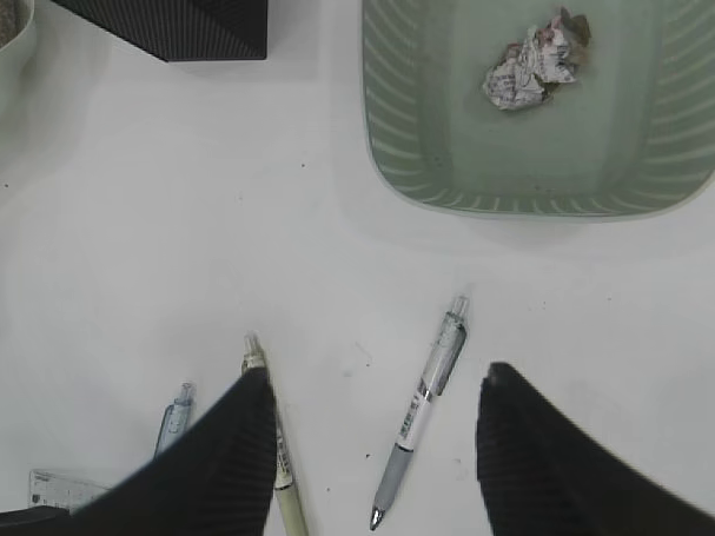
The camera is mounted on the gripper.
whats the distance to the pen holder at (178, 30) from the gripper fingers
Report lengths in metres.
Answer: 0.257
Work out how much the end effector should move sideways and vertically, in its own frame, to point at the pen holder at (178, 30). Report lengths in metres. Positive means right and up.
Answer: -0.097, 0.057
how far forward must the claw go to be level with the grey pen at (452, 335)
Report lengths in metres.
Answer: 0.185
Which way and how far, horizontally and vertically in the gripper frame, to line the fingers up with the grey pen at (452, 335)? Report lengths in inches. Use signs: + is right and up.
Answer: 1.9, -4.1
